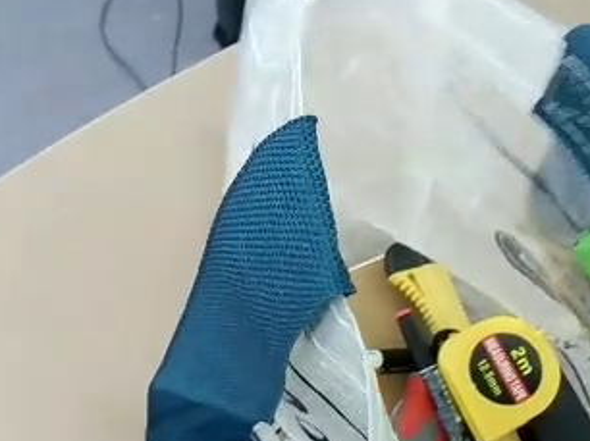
What distance separates point <373, 293> from the camera? A rough figure will do. Reply in plain English.
Answer: The camera is 37cm from point <373, 293>.
Am I right that the yellow tape measure at <506, 380> is closer to the camera than the navy handle at <249, 339>, or not?
Answer: no
How far off is point <97, 268> from whoever took this picture? A rough figure will do. Reply in plain English.
Answer: Close to 43cm.
If you measured from the camera, would point <27, 99> or point <313, 270> be closer? Reply in plain English.
Answer: Point <313, 270> sits closer.
From this vantage point, how far off is point <184, 2>? A rough figure will do. Reply in plain English.
Answer: Close to 155cm.
Point <292, 214> is how far from the camera? A rough figure will do. Reply in plain English.
Answer: Close to 13cm.
Could you estimate how far point <170, 91> is from the camera? A rough figure will do. Reply in plain English.
Answer: Depth: 48cm.
Not the pixel distance, the real one: how far is the yellow tape measure at <506, 380> from point <97, 268>? A rough figure will do. Reply in plain English.
Answer: 26cm or so.
